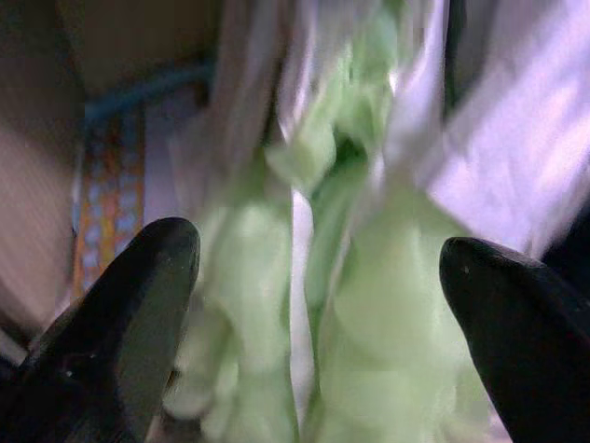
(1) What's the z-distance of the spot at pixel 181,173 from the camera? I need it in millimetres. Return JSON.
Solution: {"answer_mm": 494}
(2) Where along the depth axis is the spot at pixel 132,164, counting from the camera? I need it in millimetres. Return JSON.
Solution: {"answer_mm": 521}
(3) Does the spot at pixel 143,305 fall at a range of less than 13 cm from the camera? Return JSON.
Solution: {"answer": true}
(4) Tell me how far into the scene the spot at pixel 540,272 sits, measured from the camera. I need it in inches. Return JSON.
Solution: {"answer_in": 2.9}
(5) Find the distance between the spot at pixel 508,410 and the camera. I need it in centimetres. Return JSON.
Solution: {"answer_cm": 7.5}
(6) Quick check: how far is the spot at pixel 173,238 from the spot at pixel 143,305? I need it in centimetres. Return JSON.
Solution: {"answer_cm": 2.3}
